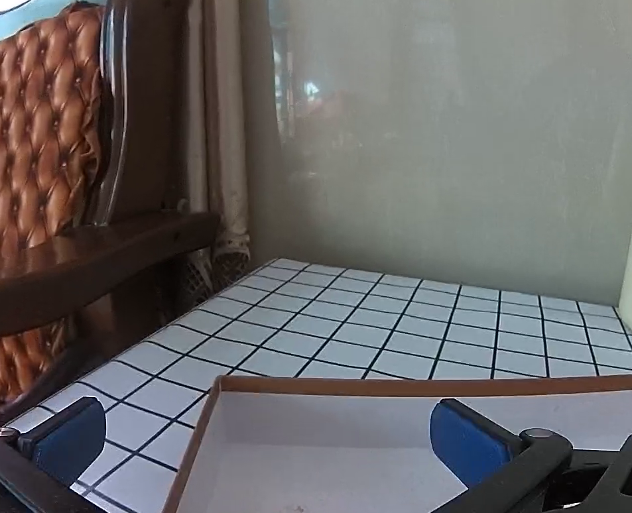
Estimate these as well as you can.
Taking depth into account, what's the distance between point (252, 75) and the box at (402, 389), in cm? approximately 52.8cm
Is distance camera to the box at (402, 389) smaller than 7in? no
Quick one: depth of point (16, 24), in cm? approximately 63.4cm
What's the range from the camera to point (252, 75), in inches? approximately 26.1in
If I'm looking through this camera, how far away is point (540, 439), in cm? approximately 9.1cm
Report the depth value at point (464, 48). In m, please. approximately 0.554m
